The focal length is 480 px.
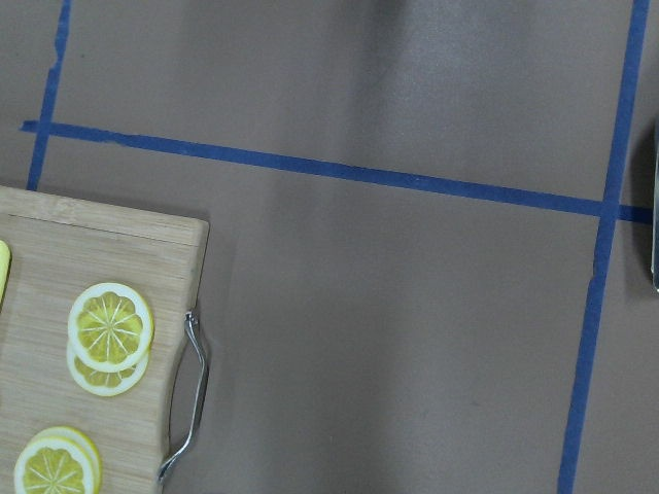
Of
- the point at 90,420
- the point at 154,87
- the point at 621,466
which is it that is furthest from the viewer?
the point at 154,87

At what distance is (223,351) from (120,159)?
0.158m

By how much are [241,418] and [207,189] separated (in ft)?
0.527

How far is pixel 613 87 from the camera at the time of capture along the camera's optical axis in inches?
12.16

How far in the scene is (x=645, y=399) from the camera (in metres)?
0.299

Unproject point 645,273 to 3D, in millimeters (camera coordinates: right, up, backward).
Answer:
(200, -18, -302)

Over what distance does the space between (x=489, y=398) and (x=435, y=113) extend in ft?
0.630

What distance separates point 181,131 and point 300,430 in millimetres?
225

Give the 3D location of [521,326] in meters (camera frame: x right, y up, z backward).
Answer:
(0.124, -0.053, -0.309)

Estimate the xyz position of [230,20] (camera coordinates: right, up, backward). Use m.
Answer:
(-0.072, 0.161, -0.341)

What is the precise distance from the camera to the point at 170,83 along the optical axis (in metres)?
0.343

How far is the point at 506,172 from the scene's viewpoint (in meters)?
0.314

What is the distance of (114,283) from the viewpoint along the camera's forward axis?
319 millimetres

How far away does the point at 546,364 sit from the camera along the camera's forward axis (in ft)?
1.005

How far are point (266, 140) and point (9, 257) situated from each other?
0.647 feet

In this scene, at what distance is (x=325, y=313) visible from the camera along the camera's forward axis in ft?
1.063

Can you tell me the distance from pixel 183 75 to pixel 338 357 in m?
0.228

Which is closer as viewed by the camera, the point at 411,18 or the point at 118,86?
the point at 411,18

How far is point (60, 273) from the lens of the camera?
1.077 feet

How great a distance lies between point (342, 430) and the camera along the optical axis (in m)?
0.319

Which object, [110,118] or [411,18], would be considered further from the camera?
[110,118]

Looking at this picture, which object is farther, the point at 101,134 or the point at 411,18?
the point at 101,134

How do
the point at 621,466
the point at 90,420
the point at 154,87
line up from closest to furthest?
the point at 621,466 → the point at 90,420 → the point at 154,87
